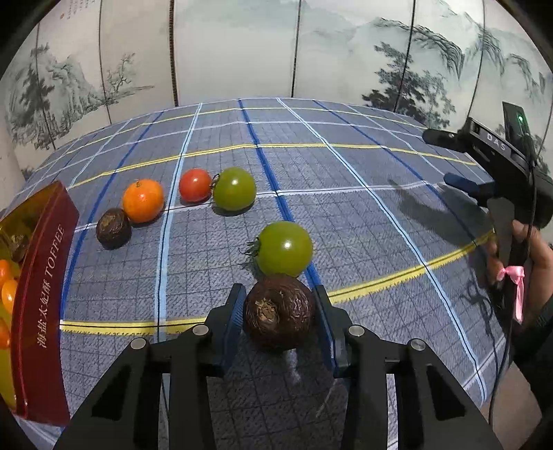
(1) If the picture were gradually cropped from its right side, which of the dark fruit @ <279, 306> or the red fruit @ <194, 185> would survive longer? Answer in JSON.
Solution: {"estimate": "the red fruit"}
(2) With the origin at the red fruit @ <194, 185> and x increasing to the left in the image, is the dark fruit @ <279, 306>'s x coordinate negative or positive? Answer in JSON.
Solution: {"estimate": "negative"}
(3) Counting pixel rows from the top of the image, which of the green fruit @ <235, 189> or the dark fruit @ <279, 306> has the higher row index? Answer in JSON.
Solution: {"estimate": "the dark fruit"}
